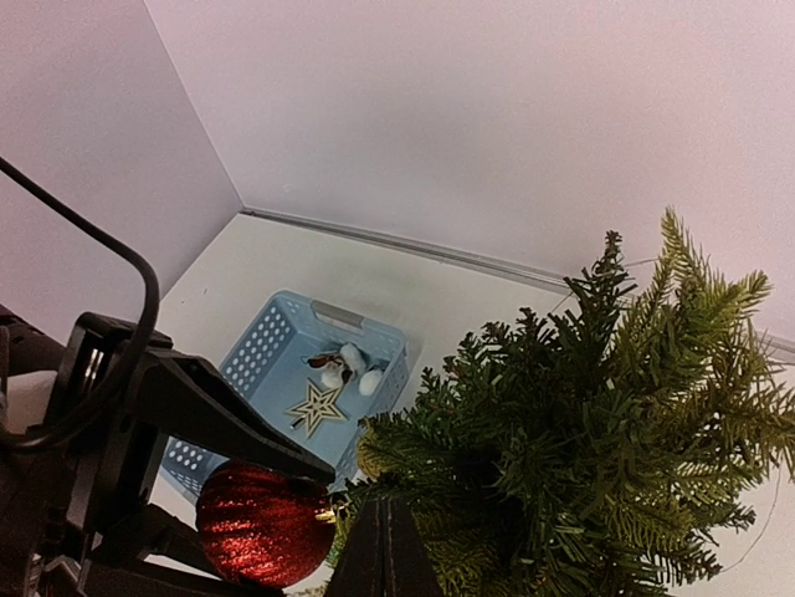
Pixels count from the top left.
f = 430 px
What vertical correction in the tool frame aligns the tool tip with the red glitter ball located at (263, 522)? I'd say 1.7 inches down.
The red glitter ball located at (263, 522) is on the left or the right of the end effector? I'm going with left.
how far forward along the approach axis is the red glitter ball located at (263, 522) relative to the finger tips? 1.0 inches more.
